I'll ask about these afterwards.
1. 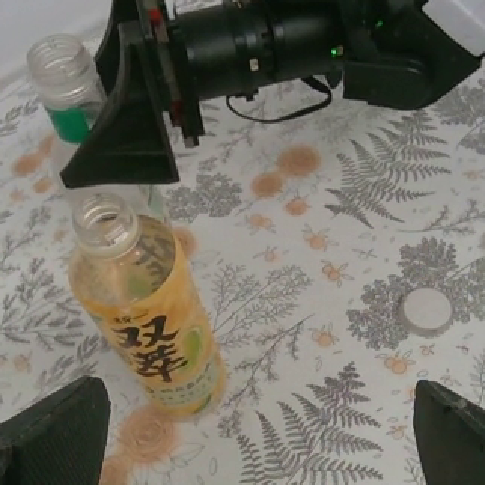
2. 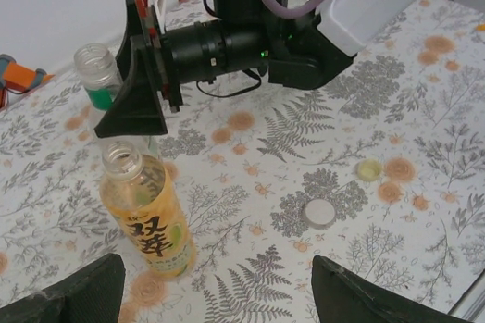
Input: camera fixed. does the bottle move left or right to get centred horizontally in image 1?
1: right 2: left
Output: 1
